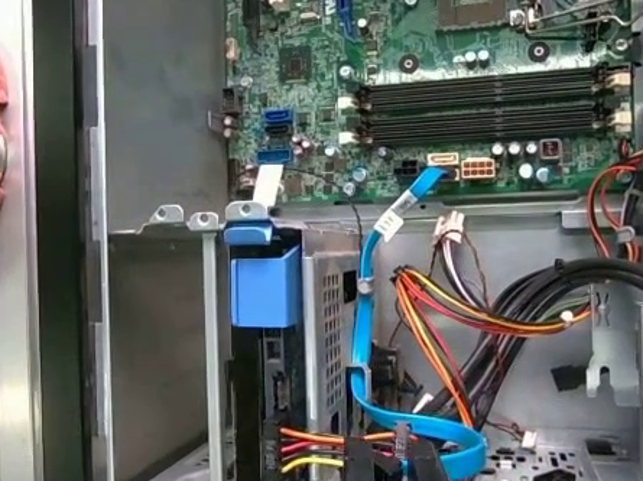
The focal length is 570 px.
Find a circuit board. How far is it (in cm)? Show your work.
Position in the image: (322, 104)
Opposite edges: (227, 46), (630, 46)
Size in the image = 630 - 227 = 403 px
True size ≈ 24.1 cm
Depth = focal length · true size / size in the image = 570 · 24.1 / 403 = 34.1 cm
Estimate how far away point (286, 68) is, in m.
0.36
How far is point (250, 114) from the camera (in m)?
0.37
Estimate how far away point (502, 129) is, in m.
0.33
